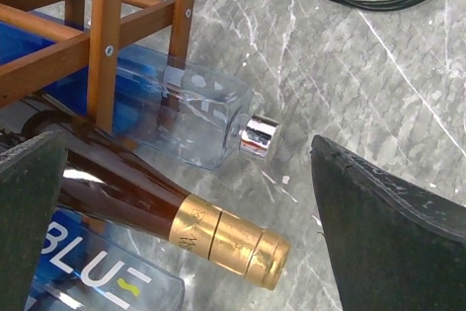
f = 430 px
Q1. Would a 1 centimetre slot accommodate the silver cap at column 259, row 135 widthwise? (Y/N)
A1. N.

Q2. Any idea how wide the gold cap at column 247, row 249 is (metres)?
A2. roughly 0.027 metres

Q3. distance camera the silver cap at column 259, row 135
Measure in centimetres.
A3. I'd estimate 31.0 centimetres.

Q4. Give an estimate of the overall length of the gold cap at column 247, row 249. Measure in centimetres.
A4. Somewhere around 6.2 centimetres.

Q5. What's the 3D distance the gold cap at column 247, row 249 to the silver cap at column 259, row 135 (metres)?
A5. Roughly 0.101 metres in a straight line.

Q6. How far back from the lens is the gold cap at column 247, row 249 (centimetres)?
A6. Depth: 22.4 centimetres.

